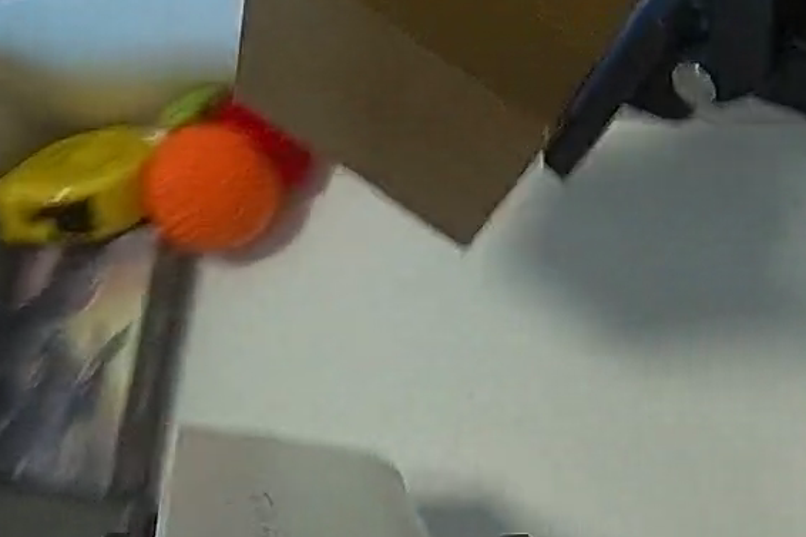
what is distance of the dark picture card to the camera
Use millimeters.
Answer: Approx. 328 mm.
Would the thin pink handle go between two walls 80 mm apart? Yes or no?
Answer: No thin pink handle in this image.
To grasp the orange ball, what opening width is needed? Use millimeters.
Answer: Approx. 40 mm.
